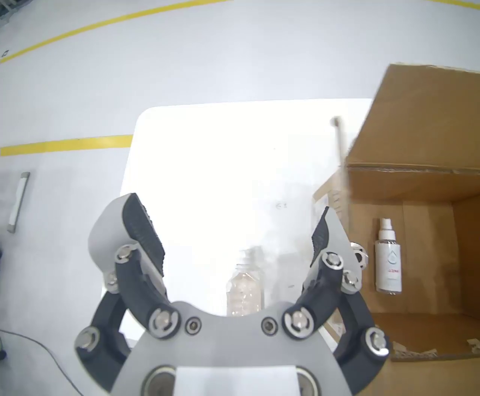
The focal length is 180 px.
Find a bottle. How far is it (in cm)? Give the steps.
Pixel: (387, 249)
Endpoints: (387, 218), (388, 293)
Span in pixels = sqrt((388 - 387)^2 + (293 - 218)^2) = 75 px
Actual span: about 14.1 cm
Distance = focal length * actual span / span in pixels = 180 * 14.1 / 75 = 33.8 cm
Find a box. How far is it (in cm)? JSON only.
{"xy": [412, 162], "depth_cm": 23.4}
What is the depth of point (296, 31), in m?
1.349
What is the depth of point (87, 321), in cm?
98.7
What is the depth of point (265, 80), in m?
1.259
